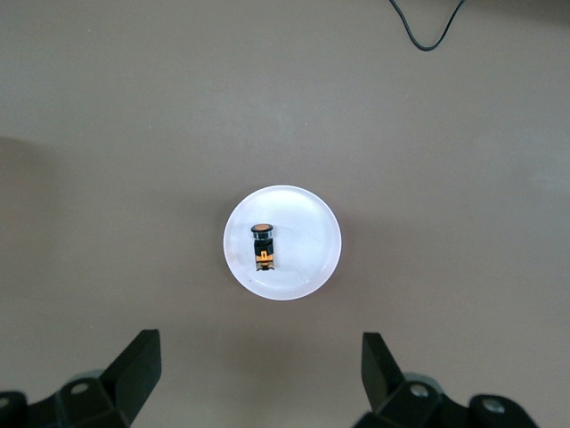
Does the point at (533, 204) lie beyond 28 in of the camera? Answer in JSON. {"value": false}
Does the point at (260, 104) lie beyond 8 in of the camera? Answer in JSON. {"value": true}
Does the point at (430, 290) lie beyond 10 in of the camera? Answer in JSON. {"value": true}
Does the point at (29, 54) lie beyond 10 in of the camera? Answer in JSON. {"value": true}
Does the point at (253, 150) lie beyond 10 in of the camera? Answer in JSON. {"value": true}
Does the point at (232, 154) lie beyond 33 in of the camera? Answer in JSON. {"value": false}
